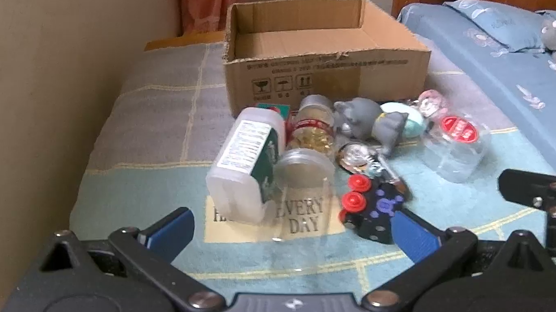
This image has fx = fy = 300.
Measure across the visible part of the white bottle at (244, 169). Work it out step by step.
Actual size: about 10.0 cm
Endpoints: (237, 221), (253, 107)
Apparent size = sqrt((253 - 237)^2 + (221 - 107)^2) = 115 px
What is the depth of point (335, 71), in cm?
33.3
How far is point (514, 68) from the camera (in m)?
0.740
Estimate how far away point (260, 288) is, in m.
0.206
